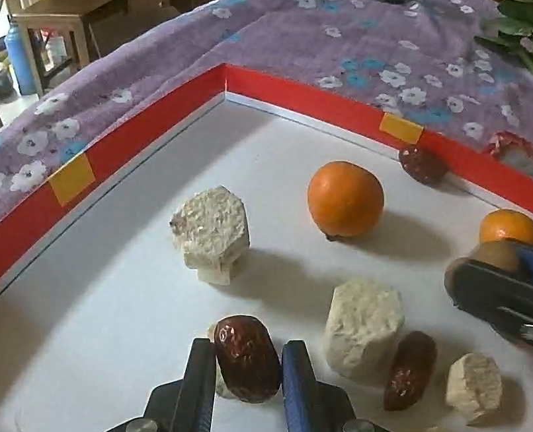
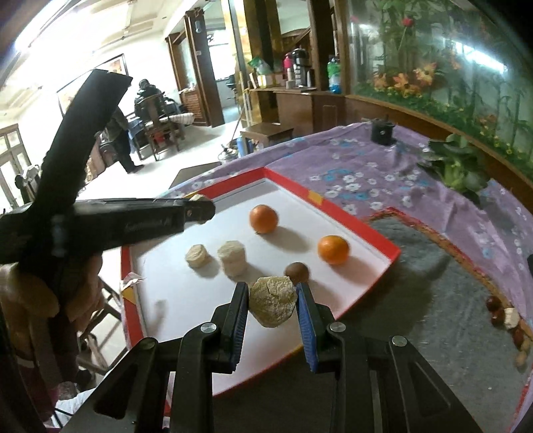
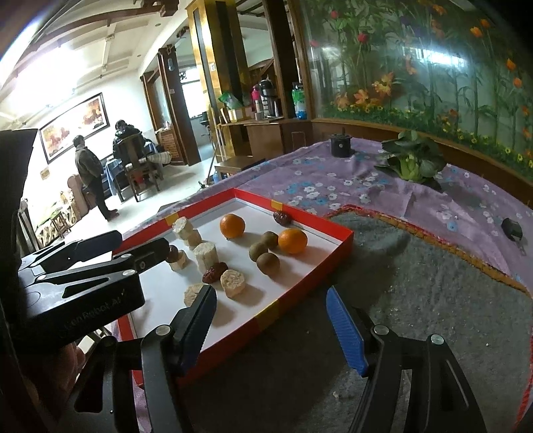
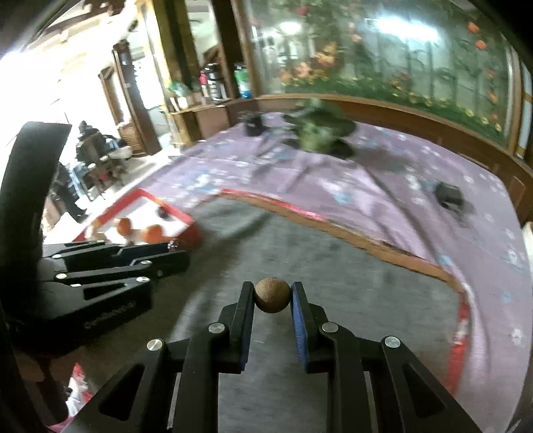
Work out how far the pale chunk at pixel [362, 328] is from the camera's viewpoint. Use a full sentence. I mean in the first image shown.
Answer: The estimated depth of the pale chunk at pixel [362, 328] from the camera is 12.7 cm.
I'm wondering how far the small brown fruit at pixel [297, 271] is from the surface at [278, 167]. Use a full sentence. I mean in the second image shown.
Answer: The surface at [278, 167] and the small brown fruit at pixel [297, 271] are 26.4 cm apart.
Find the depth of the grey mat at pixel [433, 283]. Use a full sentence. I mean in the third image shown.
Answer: The depth of the grey mat at pixel [433, 283] is 17.7 cm.
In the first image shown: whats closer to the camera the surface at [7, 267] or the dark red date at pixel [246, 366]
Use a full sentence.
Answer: The nearer to the camera, of the surface at [7, 267] and the dark red date at pixel [246, 366], is the dark red date at pixel [246, 366].
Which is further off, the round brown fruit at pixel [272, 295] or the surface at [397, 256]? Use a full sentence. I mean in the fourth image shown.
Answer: Depth comparison of the round brown fruit at pixel [272, 295] and the surface at [397, 256]: the farther is the surface at [397, 256].
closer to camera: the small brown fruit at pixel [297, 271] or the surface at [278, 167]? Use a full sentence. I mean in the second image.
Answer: Checking the small brown fruit at pixel [297, 271] against the surface at [278, 167], the one with less depth is the small brown fruit at pixel [297, 271].
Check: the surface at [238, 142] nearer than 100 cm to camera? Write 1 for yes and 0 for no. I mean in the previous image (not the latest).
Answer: 0
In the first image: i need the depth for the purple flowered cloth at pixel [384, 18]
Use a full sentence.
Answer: The z-distance from the camera to the purple flowered cloth at pixel [384, 18] is 42.1 cm.
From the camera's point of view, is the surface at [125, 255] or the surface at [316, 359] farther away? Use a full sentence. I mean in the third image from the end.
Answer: Checking the surface at [316, 359] against the surface at [125, 255], the farther from the camera turns out to be the surface at [125, 255].
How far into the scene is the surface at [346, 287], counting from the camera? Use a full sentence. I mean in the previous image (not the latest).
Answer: The camera's distance to the surface at [346, 287] comes out to 19.8 cm.
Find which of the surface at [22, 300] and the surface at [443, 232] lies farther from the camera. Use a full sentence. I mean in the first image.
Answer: Comparing how far the surface at [22, 300] and the surface at [443, 232] are from the camera, the farther is the surface at [443, 232].
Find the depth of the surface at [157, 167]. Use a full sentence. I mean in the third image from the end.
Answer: The camera's distance to the surface at [157, 167] comes out to 239.4 cm.
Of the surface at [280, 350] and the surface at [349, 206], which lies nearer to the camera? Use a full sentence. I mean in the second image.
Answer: Between the surface at [280, 350] and the surface at [349, 206], the one that comes first in depth is the surface at [280, 350].
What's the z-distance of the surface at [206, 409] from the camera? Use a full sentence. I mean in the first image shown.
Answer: The distance between the lens and the surface at [206, 409] is 8.7 cm.
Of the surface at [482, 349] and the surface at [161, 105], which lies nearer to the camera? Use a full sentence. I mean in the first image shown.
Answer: Of the surface at [482, 349] and the surface at [161, 105], the one in front from the camera's view is the surface at [482, 349].
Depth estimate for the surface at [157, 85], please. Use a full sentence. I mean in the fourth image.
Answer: The distance from the camera to the surface at [157, 85] is 163.2 cm.
